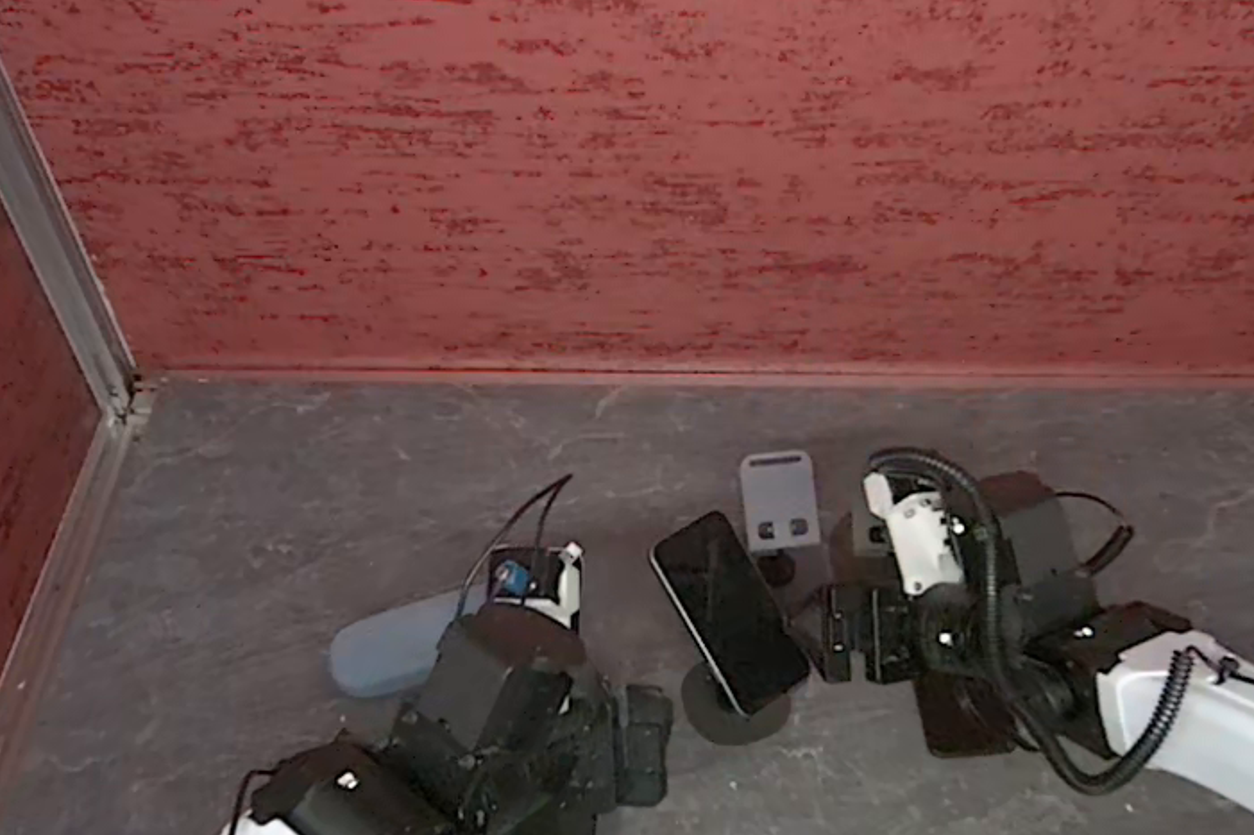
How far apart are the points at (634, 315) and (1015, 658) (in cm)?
60.5
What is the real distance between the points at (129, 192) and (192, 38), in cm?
17.1
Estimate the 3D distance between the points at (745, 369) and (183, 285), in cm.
52.8
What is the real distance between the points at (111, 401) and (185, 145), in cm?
31.0
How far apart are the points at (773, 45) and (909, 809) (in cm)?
58.5
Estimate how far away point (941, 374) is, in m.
1.273
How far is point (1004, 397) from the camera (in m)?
1.229
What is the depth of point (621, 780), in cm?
73.4
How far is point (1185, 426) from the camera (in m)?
1.211
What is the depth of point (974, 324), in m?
1.209
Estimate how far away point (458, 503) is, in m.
1.152
